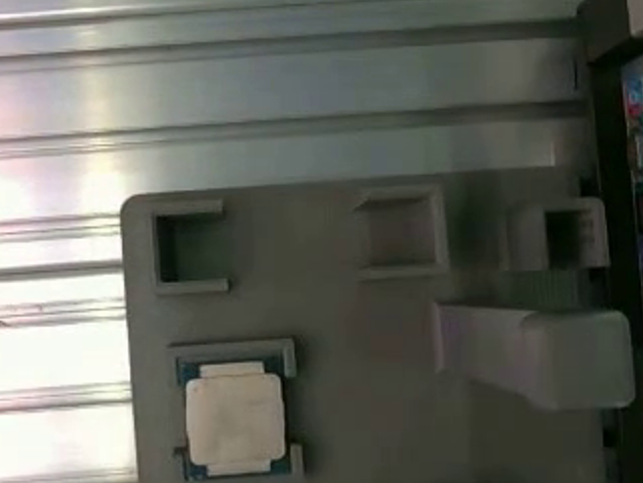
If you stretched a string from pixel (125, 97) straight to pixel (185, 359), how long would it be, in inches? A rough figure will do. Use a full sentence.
In the real scene, pixel (125, 97) and pixel (185, 359) are separated by 5 inches, point to point.
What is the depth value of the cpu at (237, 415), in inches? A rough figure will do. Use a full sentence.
In camera coordinates, the cpu at (237, 415) has a depth of 14 inches.
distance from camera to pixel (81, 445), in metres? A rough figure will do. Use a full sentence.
Along the camera's viewing axis, pixel (81, 445) is 0.36 metres out.
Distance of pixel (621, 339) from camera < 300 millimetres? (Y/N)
Y
